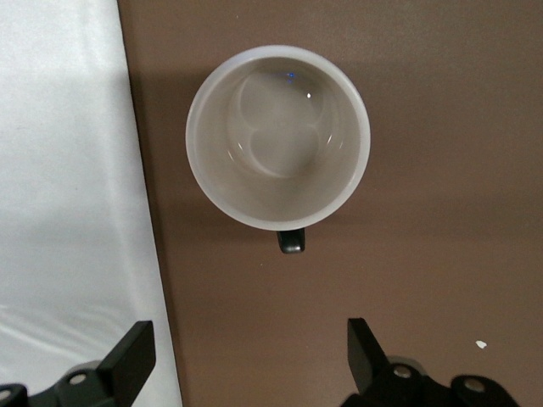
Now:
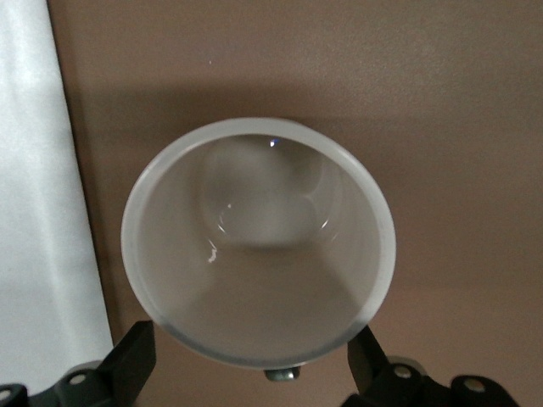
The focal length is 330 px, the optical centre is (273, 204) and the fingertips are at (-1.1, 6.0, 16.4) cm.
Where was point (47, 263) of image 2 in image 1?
[106, 182]
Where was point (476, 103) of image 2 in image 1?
[445, 49]
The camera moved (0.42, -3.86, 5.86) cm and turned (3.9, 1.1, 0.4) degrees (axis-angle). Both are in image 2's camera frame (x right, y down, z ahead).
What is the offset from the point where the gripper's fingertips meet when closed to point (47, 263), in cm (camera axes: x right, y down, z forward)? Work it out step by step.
In image 1: (106, 182)
Lens distortion: small
Without the rotation = (106, 182) rotated by (-3.9, -1.1, -0.4) degrees = (98, 206)
Parallax in y = 206 - 263 = -57 px
Pixels from centre = 206 - 204 = 2 px
Depth = (focal length * move down - pixels from centre * move ahead) / parallax = (330 * (-3.86) - 2 * 5.86) / (-57) = (-1273.8 - 11.72) / (-57) = -1285.52 / (-57) = 22.6 cm
Right of the camera: about -15.8 cm
Down from the camera: about 4.0 cm
Offset = (right, down, depth) - fingertips = (-15.8, 4.0, 22.6) - (-1.1, 6.0, 16.4) = (-14.7, -2.0, 6.2) cm
Between the fingers? no
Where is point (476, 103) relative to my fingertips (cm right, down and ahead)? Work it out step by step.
In image 1: (445, 49)
Lens distortion: small
Without the rotation = (445, 49) rotated by (-3.9, -1.1, -0.4) degrees = (431, 76)
Parallax in x = 431 - 476 = -45 px
Pixels from centre = 431 - 273 = 158 px
Depth = (focal length * move right - pixels from centre * move ahead) / parallax = (330 * 0.42 - 158 * 5.86) / (-45) = (138.6 - 925.88) / (-45) = -787.28 / (-45) = 17.5 cm
Right of the camera = (x - centre x) * depth / focal length = (476 - 273) * 17.5 / 330 = 10.8 cm
Down from the camera = (y - centre y) * depth / focal length = (103 - 204) * 17.5 / 330 = -5.4 cm
Offset = (right, down, depth) - fingertips = (10.8, -5.4, 17.5) - (-1.1, 6.0, 16.4) = (11.9, -11.4, 1.1) cm
Between the fingers? no
